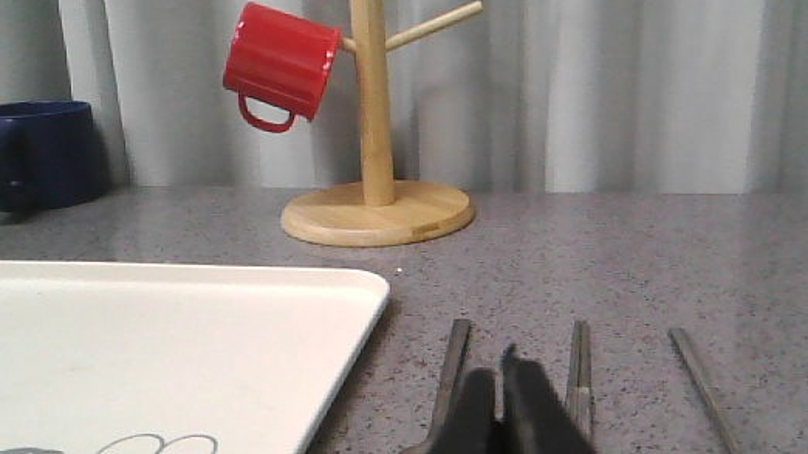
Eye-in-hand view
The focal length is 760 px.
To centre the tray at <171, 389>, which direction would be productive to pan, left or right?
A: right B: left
B
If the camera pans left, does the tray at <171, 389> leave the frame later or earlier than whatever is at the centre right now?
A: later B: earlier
A
